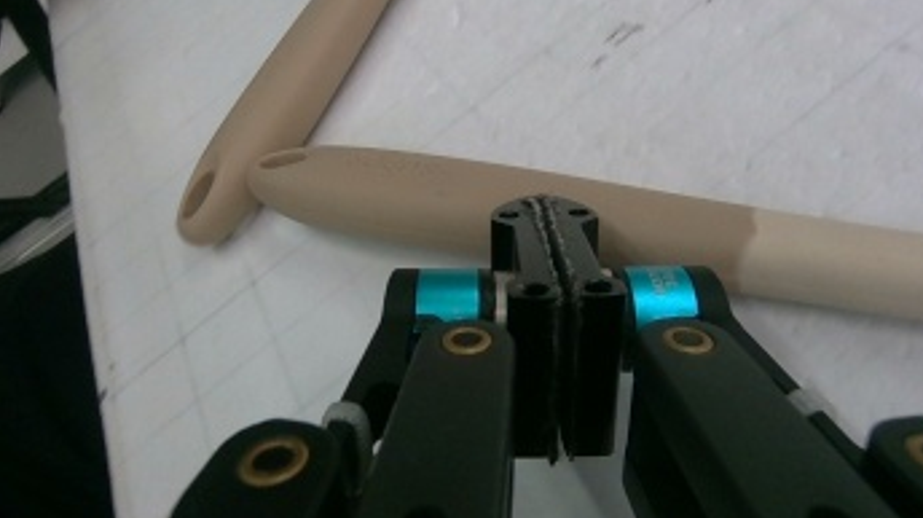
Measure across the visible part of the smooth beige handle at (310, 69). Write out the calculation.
True size: about 2.0 cm
Opposite edges: (277, 47), (337, 87)
Apparent size = sqrt((337 - 277)^2 + (87 - 47)^2) = 72 px
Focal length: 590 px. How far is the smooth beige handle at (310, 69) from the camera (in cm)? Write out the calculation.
Distance from the camera = focal length * true size / apparent size = 590 * 2.0 / 72 = 16.4 cm
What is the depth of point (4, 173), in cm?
149.4
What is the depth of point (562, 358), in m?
0.076
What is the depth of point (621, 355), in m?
0.075
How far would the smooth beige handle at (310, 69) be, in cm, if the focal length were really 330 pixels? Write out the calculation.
Distance from the camera = focal length * true size / apparent size = 330 * 2.0 / 72 = 9.2 cm
